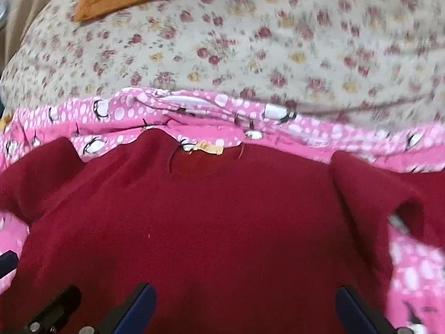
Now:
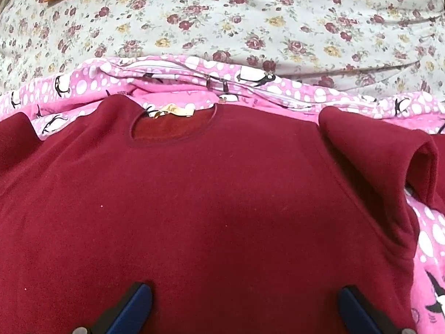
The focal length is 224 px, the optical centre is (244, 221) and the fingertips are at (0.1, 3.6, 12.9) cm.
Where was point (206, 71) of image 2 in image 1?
[234, 109]
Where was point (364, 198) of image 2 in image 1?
[360, 237]
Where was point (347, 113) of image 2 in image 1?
[355, 160]
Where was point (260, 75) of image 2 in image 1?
[282, 114]
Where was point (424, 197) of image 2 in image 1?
[418, 235]
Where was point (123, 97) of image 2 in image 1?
[160, 130]
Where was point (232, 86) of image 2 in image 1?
[257, 124]
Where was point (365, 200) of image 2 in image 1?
[360, 237]
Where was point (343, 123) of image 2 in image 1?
[349, 171]
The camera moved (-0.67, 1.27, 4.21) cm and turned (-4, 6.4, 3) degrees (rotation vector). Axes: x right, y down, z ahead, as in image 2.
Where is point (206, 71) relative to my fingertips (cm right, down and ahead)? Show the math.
Same point in image 1: (234, 109)
Lens distortion: too large to triangulate
Estimated depth ≈ 24.5 cm
Right of the camera ≈ -5.0 cm
Down from the camera ≈ -19.8 cm
Offset = (right, down, depth) - fingertips = (-5.0, -19.8, 24.5) - (0.1, 3.6, 12.9) = (-5.1, -23.4, 11.6) cm
Would the fingertips close on that exact spot? no
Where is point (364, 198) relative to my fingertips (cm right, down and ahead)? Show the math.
Same point in image 1: (360, 237)
Lens distortion: large, but it has little effect on this depth
Corrected for the turn = (360, 237) rotated by (4, -6.4, -3) degrees = (330, 216)
Disparity in x = 330 - 364 = -34 px
Pixels from centre = 330 - 244 = 86 px
Depth = (focal length × move right - pixels from centre × move ahead) / disparity = (224 × (-0.67) - 86 × 4.21) / (-34) = (-150.08 - 362.06) / (-34) = -512.14 / (-34) = 15.1 cm
Right of the camera ≈ 9.1 cm
Down from the camera ≈ -1.8 cm
Offset = (right, down, depth) - fingertips = (9.1, -1.8, 15.1) - (0.1, 3.6, 12.9) = (9.0, -5.4, 2.2) cm
Would the fingertips close on that exact spot? no
